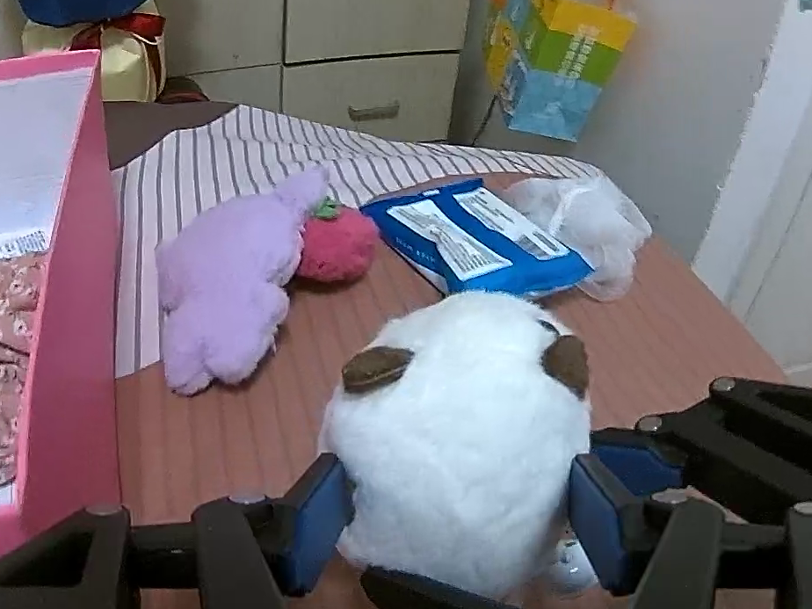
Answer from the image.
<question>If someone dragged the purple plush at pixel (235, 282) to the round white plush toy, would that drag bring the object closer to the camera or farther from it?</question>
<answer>Closer</answer>
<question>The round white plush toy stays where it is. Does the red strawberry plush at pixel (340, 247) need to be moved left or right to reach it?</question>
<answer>Right</answer>
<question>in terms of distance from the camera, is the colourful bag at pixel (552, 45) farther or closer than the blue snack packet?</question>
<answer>Farther</answer>
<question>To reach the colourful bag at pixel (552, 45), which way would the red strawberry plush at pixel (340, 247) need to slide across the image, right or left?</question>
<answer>Right</answer>
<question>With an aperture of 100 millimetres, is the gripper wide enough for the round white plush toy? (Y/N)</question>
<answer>Y</answer>
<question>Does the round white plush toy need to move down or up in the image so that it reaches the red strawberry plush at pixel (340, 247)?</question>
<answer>Up</answer>
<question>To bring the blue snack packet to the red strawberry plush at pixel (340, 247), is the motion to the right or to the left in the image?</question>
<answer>Left</answer>
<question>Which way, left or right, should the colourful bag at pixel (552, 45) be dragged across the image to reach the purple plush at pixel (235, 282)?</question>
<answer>Left</answer>
